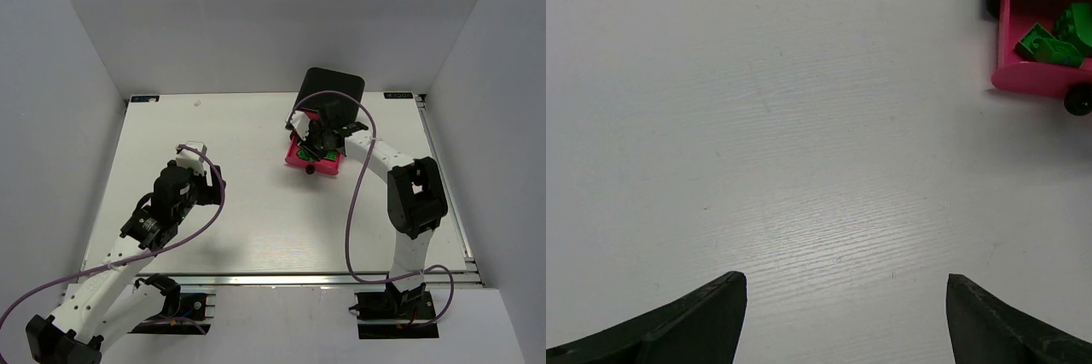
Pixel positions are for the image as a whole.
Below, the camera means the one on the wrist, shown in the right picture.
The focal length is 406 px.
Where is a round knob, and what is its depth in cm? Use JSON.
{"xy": [1081, 97], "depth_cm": 38.2}
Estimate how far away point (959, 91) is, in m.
0.41
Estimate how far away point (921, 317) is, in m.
0.35
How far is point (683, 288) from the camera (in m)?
0.33
